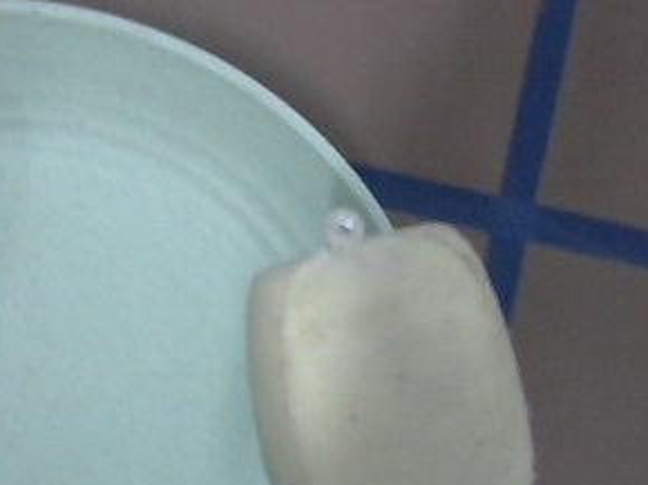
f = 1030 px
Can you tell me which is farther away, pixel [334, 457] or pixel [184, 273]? Pixel [184, 273]
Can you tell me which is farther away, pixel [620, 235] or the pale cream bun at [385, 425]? Pixel [620, 235]
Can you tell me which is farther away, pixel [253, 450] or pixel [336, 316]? Pixel [253, 450]
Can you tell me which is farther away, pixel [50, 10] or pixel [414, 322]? Pixel [50, 10]
